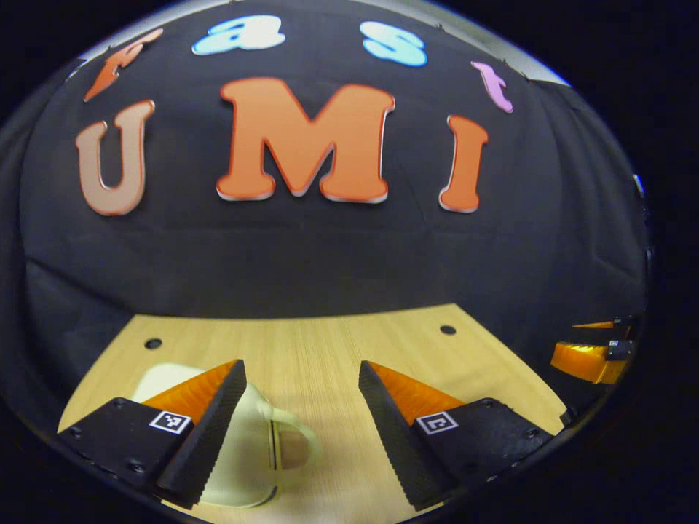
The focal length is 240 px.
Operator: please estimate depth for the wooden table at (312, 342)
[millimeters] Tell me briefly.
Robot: Depth: 539 millimeters.
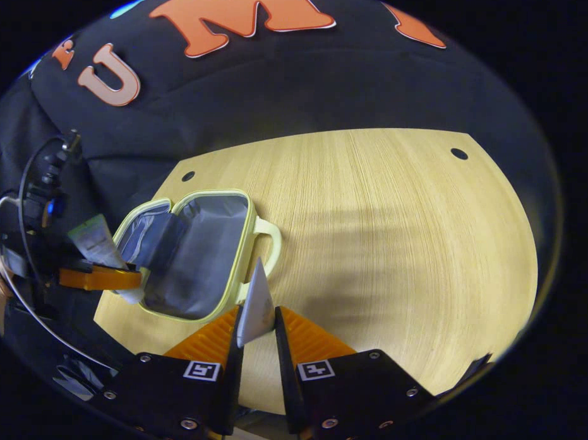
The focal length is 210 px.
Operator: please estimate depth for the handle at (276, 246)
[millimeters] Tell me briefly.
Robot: Depth: 319 millimeters.
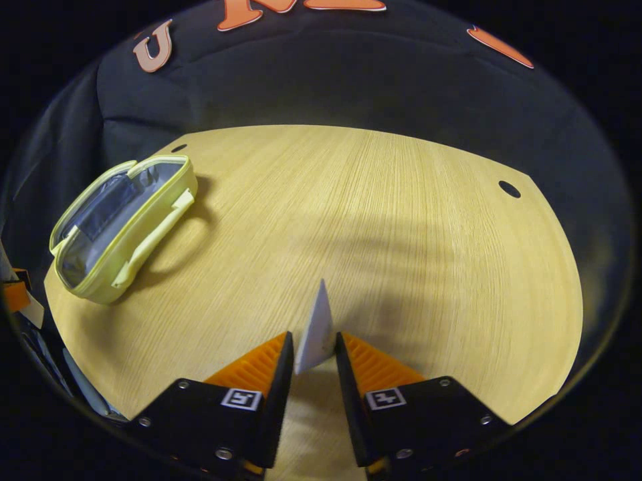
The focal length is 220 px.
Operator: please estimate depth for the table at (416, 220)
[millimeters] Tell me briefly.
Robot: Depth: 264 millimeters.
